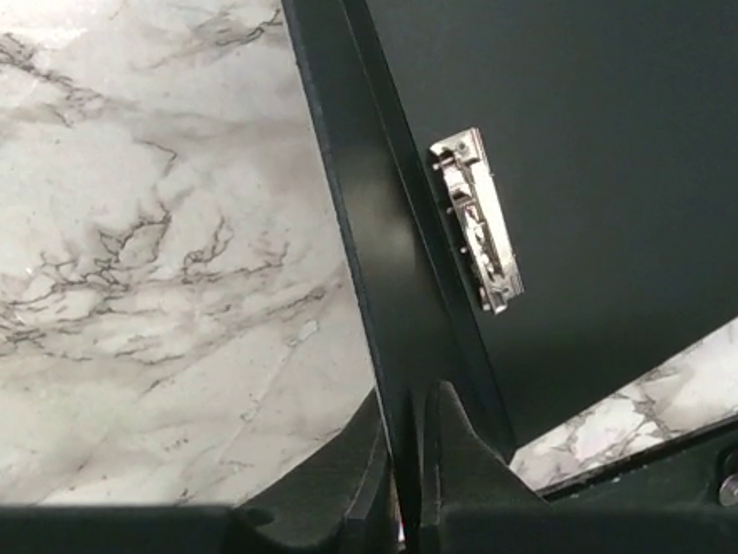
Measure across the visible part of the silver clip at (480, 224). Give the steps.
Real size ≈ 10.1 cm
Endpoints: (452, 136), (506, 306)
Apparent size = sqrt((506 - 452)^2 + (306 - 136)^2) = 178 px
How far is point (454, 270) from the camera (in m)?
0.360
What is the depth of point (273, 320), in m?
0.330
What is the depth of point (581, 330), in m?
0.414
